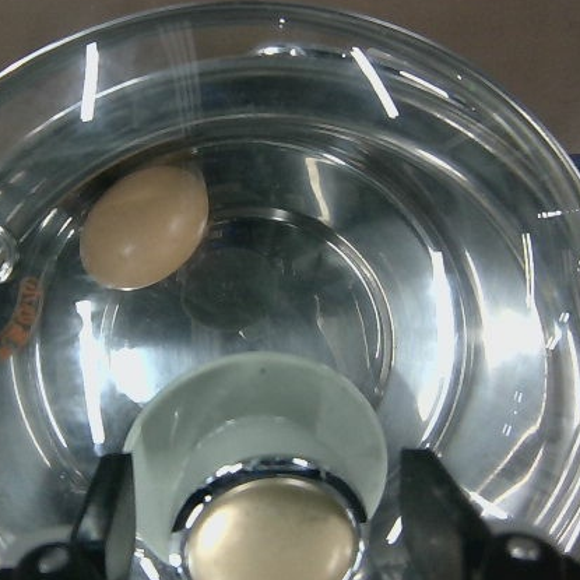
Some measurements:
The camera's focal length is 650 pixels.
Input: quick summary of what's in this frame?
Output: Looking down into a clear glass vessel with a brown egg in it, plus a pale green rounded piece and a shiny gold-toned knob between black gripper fingers.
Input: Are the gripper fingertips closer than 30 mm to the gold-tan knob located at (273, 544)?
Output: yes
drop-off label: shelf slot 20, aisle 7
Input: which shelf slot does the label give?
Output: slot 20
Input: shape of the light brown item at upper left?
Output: oval
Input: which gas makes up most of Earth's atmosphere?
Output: nitrogen
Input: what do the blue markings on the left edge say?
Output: Those markings are orange-red, not blue, and too blurry to read.
